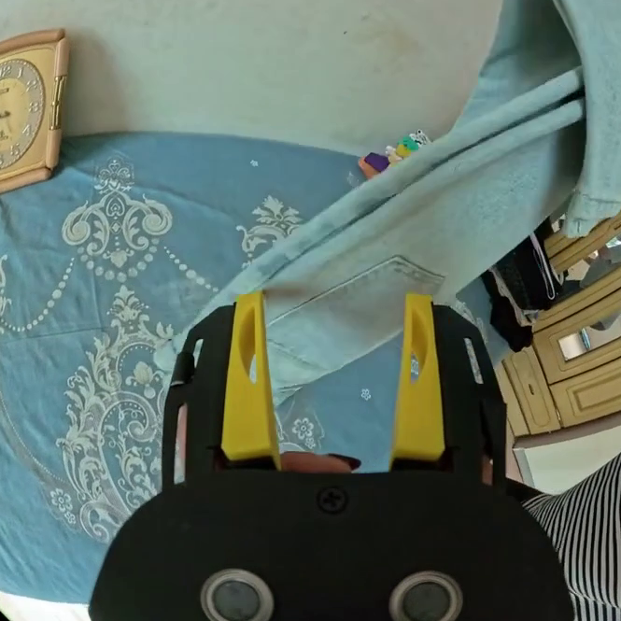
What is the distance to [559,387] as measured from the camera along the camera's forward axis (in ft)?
3.657

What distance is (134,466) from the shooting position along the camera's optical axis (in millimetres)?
276

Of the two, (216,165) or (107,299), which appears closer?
(107,299)

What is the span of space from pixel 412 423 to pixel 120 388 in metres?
0.395

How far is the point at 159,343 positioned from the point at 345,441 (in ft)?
1.132

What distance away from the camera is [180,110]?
1.682ft

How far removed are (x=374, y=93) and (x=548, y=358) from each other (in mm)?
1702

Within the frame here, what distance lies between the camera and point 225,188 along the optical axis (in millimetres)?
556

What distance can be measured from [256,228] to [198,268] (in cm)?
16.4

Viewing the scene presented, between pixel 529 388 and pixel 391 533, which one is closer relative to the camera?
pixel 391 533

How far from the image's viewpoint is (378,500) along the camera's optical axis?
0.047 meters

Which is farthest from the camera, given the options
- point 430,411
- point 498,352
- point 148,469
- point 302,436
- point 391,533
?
point 498,352

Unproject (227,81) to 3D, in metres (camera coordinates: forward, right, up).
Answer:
(0.493, -0.225, 0.571)

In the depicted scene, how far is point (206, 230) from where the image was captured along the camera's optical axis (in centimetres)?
49.5

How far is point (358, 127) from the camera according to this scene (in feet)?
2.559

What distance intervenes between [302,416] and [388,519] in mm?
395

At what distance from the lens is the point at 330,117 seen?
709 mm

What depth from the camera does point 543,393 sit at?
121.6 cm

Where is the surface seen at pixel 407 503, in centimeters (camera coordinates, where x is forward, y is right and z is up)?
(4.5, 2.0, -4.2)

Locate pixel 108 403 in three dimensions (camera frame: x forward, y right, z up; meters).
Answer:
(0.292, -0.283, -0.131)

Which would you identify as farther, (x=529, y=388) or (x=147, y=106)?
(x=529, y=388)

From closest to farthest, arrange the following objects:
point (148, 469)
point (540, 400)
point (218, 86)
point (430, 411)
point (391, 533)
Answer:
point (391, 533), point (430, 411), point (148, 469), point (218, 86), point (540, 400)

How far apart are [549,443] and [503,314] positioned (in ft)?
3.912
